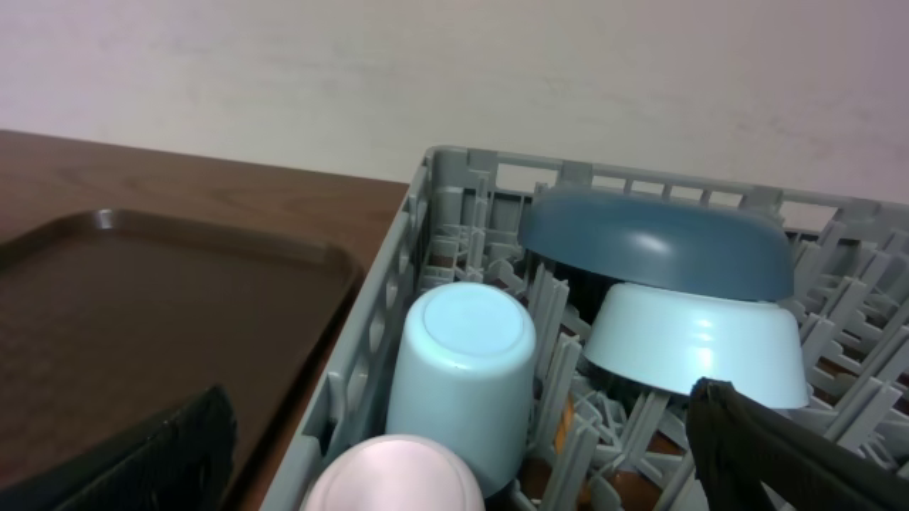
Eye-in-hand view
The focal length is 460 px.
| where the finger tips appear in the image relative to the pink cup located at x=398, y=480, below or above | above |
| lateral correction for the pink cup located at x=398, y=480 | left |
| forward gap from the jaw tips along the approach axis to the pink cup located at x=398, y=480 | 2.7 cm |
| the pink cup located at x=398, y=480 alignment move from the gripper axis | 1.6 cm to the left; 5.1 cm down |
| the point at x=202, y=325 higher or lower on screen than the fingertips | higher |
